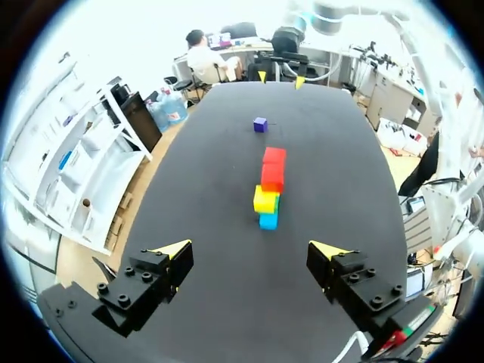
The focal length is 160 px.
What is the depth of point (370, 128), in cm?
42.5
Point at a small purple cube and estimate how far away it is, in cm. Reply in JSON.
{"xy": [259, 122], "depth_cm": 42.2}
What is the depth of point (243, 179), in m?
0.362
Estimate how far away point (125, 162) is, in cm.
137.5
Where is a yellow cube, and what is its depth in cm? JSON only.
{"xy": [265, 200], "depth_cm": 23.3}
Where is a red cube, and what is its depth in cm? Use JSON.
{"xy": [273, 172], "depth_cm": 22.2}
